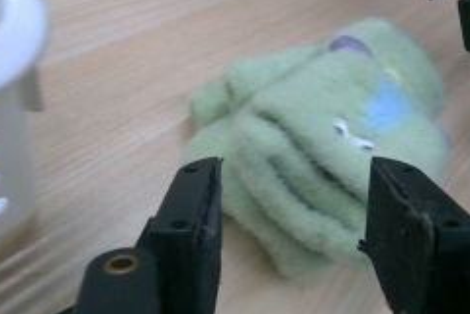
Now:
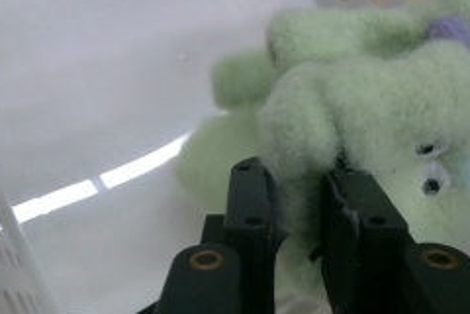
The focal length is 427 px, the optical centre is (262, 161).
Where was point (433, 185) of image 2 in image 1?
moved
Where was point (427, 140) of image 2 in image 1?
moved
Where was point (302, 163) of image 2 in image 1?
moved
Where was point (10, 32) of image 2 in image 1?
out of view
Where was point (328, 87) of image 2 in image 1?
moved
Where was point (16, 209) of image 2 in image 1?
out of view
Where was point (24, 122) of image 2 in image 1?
out of view
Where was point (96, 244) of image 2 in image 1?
out of view
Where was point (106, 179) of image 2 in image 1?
out of view
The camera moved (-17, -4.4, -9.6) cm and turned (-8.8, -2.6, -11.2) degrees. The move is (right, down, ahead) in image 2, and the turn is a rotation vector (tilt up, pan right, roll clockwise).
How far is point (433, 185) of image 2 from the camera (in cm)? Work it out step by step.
Match in image 1: it moved, so can't triangulate
Depth by eye ≈ 10.6 cm
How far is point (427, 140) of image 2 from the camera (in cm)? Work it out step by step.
Match in image 1: it moved, so can't triangulate
Depth by eye ≈ 9.5 cm
